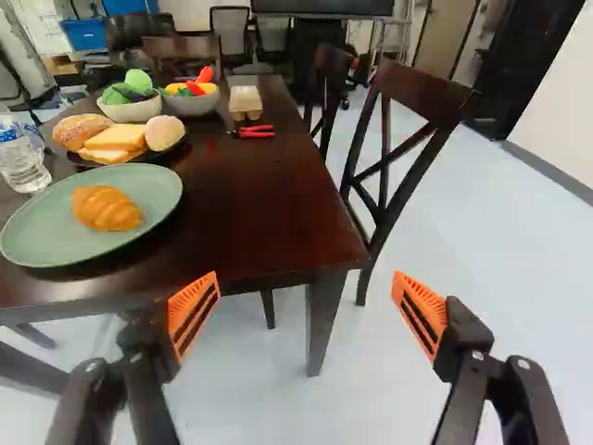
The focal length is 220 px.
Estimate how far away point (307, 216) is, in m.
0.364
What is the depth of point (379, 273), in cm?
112.9
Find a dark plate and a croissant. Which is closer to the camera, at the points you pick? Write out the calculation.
Dark plate: at (172, 147), depth ≈ 50.4 cm
Croissant: at (107, 207), depth ≈ 31.3 cm
Comparison: 31.3 < 50.4
Closer to the camera: croissant
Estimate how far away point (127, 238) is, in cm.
30.4
